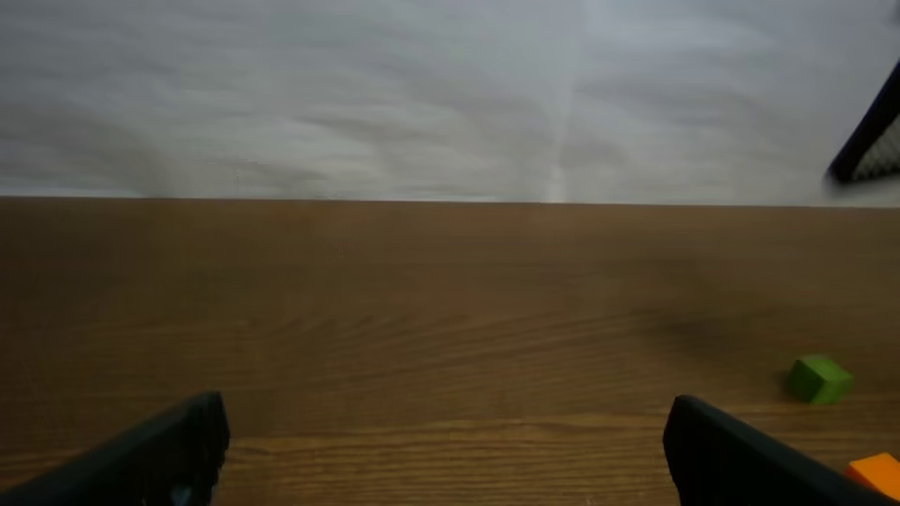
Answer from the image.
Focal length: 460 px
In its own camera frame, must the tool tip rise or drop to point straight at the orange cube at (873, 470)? Down.
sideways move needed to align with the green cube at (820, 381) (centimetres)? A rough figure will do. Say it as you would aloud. Right twenty-eight centimetres.
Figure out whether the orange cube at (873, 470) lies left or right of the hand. Right.
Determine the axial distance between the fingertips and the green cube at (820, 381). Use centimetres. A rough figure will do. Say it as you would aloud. Twenty-two centimetres.
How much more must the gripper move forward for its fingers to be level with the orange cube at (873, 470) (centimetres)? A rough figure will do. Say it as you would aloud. Fifteen centimetres.
